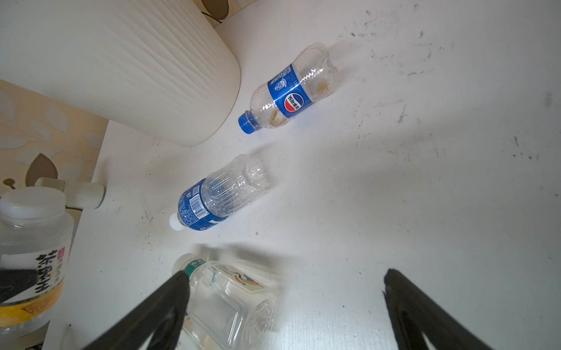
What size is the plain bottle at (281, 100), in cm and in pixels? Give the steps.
True size ≈ 15.1 cm
Opposite edges: (244, 131), (329, 61)
Size in the image = √((329 − 244)² + (131 − 61)²) = 110 px
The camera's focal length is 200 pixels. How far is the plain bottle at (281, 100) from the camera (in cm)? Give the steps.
Distance from the camera = focal length × true size ÷ size in the image = 200 × 15.1 ÷ 110 = 27.5 cm
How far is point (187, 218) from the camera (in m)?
0.271
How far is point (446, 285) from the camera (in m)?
0.177
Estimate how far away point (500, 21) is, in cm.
21.4
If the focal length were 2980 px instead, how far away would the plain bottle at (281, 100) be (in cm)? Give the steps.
Distance from the camera = focal length × true size ÷ size in the image = 2980 × 15.1 ÷ 110 = 409.1 cm
